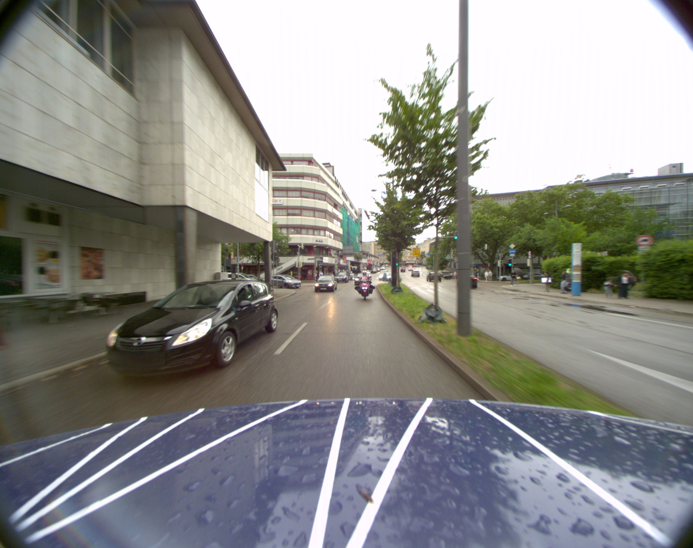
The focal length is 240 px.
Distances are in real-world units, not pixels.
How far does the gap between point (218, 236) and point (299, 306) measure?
7088mm

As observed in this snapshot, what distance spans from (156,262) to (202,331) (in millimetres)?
11393

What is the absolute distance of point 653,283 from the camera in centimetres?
1310

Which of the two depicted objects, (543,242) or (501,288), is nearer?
(501,288)

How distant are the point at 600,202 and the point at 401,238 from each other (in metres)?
46.4

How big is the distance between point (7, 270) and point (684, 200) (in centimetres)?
9942

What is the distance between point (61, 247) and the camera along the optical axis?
8.16 meters

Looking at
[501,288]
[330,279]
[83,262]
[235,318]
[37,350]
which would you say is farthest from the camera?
[501,288]

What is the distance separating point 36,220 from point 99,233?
197cm

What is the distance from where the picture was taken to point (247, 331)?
5.06 meters

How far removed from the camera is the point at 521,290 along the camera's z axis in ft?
69.6

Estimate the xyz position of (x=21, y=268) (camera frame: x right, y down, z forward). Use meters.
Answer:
(-9.51, -0.25, 7.09)

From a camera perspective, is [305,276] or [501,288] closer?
[501,288]

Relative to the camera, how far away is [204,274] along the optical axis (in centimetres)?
1655

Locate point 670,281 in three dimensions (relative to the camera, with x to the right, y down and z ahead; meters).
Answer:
(16.30, 0.22, 12.30)

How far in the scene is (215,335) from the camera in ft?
13.1

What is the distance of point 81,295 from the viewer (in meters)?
8.80

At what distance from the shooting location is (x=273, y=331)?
21.9 ft

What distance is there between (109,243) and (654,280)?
26.3m

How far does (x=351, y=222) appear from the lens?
76930mm

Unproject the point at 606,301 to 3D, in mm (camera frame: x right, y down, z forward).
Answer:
(14364, 1376, 13531)

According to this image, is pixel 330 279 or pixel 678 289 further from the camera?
pixel 330 279

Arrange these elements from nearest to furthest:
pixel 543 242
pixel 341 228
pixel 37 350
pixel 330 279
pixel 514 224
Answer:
1. pixel 37 350
2. pixel 330 279
3. pixel 543 242
4. pixel 514 224
5. pixel 341 228
